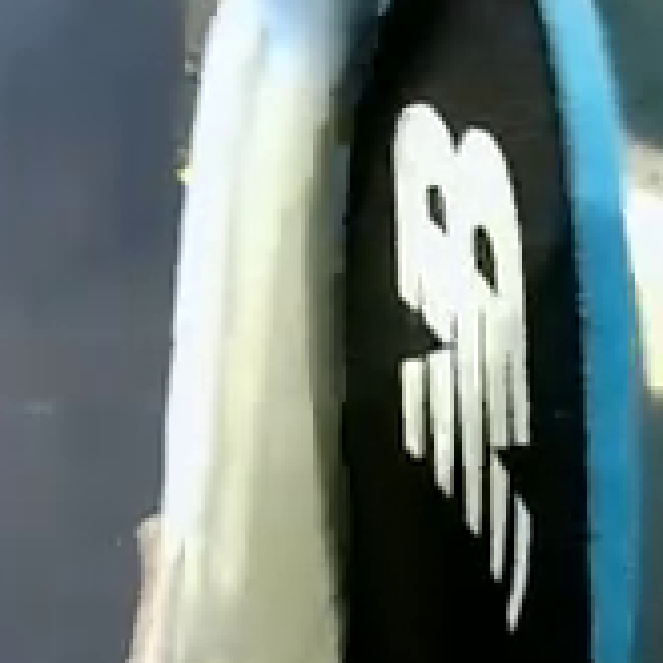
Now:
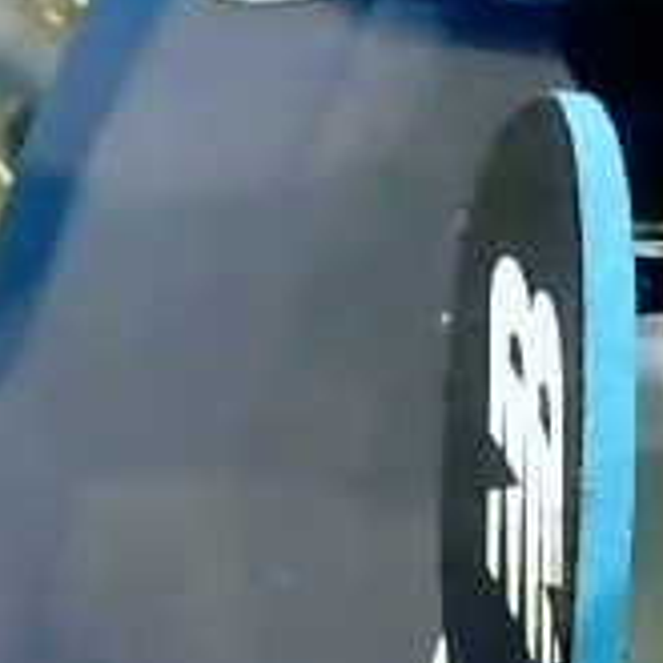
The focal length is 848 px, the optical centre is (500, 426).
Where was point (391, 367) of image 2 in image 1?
[116, 128]
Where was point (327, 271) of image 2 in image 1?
[29, 59]
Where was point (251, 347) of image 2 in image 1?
out of view
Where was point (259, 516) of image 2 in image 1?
[4, 353]
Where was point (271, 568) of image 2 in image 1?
[30, 408]
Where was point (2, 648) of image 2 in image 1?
out of view
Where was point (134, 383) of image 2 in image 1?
out of view
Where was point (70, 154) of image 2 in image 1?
out of view
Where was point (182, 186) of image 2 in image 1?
out of view
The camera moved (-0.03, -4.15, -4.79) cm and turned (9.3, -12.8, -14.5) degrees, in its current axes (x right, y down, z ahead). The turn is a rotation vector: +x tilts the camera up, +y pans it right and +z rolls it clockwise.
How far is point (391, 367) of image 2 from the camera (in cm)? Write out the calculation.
Same point in image 1: (116, 128)
Lens distortion: too large to triangulate
Estimated depth ~ 26.8 cm
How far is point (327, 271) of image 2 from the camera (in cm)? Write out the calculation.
Same point in image 1: (29, 59)
Lens distortion: too large to triangulate
Estimated depth ~ 29.1 cm
